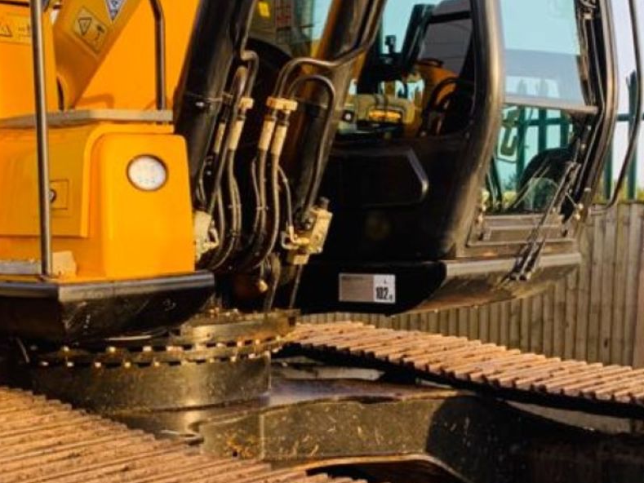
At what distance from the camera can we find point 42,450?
10.5 ft

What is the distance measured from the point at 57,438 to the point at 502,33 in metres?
1.83

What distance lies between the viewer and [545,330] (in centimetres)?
850

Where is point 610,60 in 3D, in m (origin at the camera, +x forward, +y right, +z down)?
(4.56, 1.01, -0.63)

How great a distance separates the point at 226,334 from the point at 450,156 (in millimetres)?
903

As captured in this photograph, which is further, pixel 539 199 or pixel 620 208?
pixel 620 208

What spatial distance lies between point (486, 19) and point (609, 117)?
2.94 ft

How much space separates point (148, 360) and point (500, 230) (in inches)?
49.8

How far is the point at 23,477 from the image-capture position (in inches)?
115

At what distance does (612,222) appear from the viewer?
822cm

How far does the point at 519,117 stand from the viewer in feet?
14.0

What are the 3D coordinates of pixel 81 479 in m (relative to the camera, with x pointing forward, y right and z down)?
(2.93, -0.59, 0.59)

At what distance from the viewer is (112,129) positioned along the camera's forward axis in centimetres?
326

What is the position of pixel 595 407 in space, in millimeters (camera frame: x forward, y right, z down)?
(4627, 997, 617)

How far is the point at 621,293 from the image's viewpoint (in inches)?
320

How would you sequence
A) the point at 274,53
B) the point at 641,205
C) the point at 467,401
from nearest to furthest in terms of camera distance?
the point at 274,53 < the point at 467,401 < the point at 641,205

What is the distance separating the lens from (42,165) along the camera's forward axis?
118 inches

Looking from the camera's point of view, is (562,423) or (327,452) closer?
(327,452)

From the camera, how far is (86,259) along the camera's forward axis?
127 inches

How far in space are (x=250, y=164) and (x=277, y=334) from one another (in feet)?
2.46

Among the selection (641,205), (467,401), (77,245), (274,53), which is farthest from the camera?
(641,205)

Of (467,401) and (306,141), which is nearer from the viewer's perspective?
(306,141)

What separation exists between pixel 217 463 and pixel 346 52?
1.25 m
